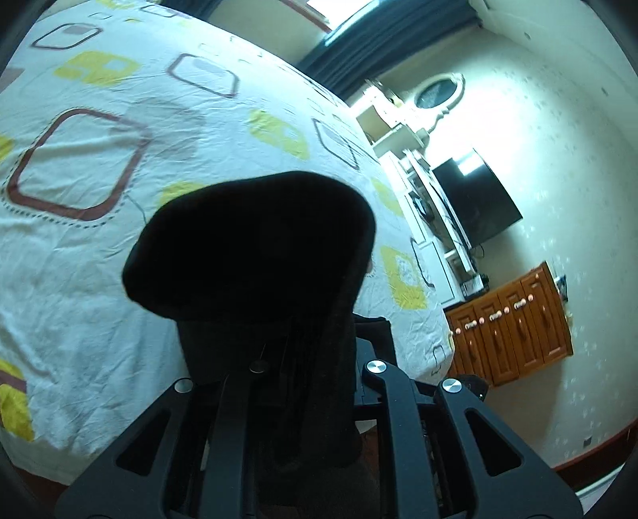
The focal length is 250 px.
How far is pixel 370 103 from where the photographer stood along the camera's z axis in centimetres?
236.7

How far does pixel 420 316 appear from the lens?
2.247ft

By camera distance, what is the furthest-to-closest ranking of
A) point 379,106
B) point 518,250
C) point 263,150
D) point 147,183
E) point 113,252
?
point 379,106
point 518,250
point 263,150
point 147,183
point 113,252

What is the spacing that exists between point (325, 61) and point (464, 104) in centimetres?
166.7

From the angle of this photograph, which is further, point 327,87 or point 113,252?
point 327,87

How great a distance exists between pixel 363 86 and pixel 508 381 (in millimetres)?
3399

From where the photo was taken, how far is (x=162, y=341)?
0.217 meters

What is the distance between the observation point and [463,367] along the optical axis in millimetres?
1345

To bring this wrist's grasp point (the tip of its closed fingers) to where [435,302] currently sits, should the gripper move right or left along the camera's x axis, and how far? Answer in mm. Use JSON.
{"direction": "right", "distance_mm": 445}

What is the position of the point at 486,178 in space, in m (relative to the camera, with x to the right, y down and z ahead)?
(1.378, -0.650, 1.592)

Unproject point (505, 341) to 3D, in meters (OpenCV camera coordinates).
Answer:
(1.206, 0.538, 1.172)

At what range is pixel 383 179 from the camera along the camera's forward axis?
3.607ft

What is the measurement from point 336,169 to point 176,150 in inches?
20.80

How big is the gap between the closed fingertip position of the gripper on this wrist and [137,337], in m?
0.208

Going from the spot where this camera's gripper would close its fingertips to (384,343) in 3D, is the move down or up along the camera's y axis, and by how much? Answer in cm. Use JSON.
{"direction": "down", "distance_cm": 12.6}

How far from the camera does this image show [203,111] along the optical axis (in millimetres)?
434

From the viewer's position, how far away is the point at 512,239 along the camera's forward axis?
154.8 centimetres

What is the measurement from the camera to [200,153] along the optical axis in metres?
0.379

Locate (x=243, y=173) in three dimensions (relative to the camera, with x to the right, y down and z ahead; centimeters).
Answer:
(-14.4, -16.1, 43.6)

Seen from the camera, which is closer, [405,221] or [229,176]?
[229,176]

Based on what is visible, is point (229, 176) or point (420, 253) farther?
point (420, 253)

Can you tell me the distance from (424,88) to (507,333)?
282.2cm

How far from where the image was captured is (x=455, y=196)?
178.7cm

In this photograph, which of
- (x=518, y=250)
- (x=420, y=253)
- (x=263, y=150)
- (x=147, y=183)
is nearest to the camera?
(x=147, y=183)

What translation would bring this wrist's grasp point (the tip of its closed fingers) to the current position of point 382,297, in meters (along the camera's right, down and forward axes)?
(0.157, 0.061, 0.447)

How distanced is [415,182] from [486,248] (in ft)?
2.876

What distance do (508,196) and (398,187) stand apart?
3.161 ft
